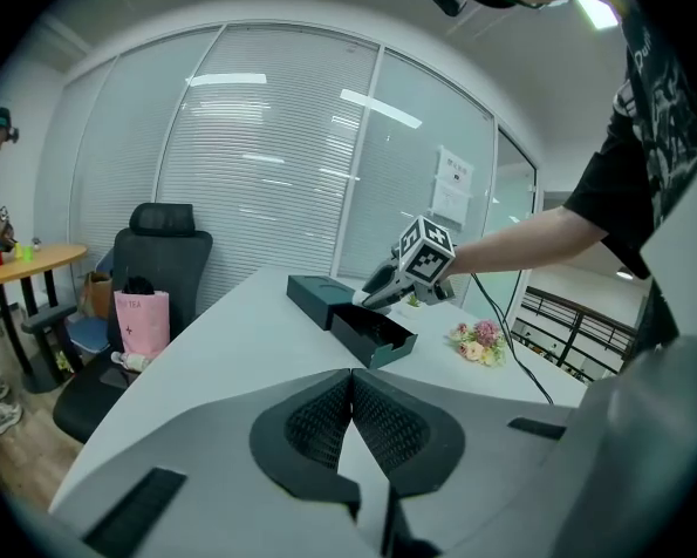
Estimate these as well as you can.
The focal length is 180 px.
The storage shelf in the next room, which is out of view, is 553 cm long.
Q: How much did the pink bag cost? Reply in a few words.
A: Can't tell from the photo.
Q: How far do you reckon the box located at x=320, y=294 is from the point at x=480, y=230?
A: The vector from the box located at x=320, y=294 to the point at x=480, y=230 has a length of 1.456 m.
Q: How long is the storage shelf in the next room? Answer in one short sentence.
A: The storage shelf in the next room is 553 cm long.
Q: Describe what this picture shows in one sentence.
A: A person wearing black short sleeves holds a gripper with a black-and-white marker cube over a dark open box on a white table, with flowers nearby and an office chair holding a pink bag to the left.
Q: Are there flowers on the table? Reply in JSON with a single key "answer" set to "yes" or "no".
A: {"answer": "yes"}
